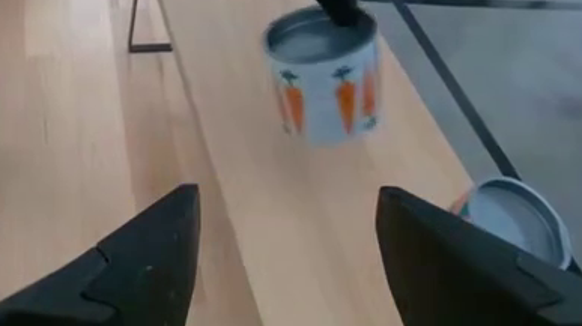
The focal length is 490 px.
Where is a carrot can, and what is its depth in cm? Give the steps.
Position in the image: (324, 54)
Edges: (272, 79), (377, 71)
Span in the image = √((377 - 272)² + (79 - 71)²) = 105 px
Physical span ≈ 6.0 cm
Depth = focal length · physical span / span in the image = 490 · 6.0 / 105 = 28.0 cm
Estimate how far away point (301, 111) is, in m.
0.283
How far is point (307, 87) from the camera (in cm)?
27.3
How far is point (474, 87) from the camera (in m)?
2.100
